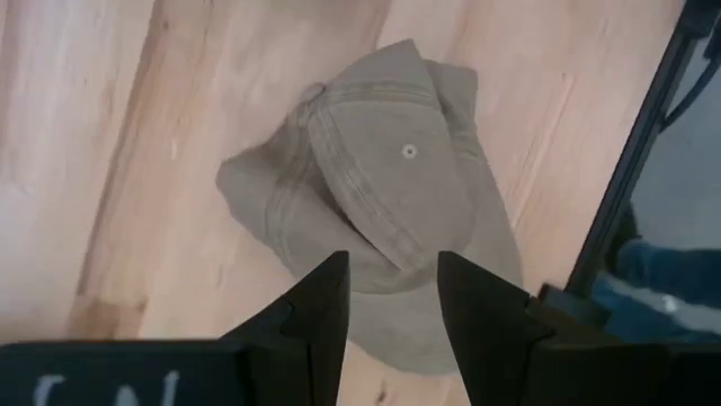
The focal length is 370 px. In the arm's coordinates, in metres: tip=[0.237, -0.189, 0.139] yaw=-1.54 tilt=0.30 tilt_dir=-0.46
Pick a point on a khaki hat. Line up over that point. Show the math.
Khaki hat: at (366, 182)
Going straight down, the gripper lands at: (358, 227)
Offset right in the image: about 0.005 m
Offset up in the image: about 0.025 m
Image right, in the arm's axes = (cos(yaw), sin(yaw)) = (cos(-1.54), sin(-1.54)) = (0.031, -1.000)
Image up, in the arm's axes = (-sin(yaw), cos(yaw)) = (1.000, 0.031)
Move = offset right * image right + offset up * image up = 0.005 * (0.031, -1.000) + 0.025 * (1.000, 0.031) = (0.025, -0.004) m
Target = tip + move = (0.237, -0.189) + (0.025, -0.004) = (0.262, -0.193) m
Length of the move = sqrt(0.025^2 + (-0.004)^2) = 0.025 m
Lined up before moving (within 0.02 m)? 0.025 >= 0.02, so no
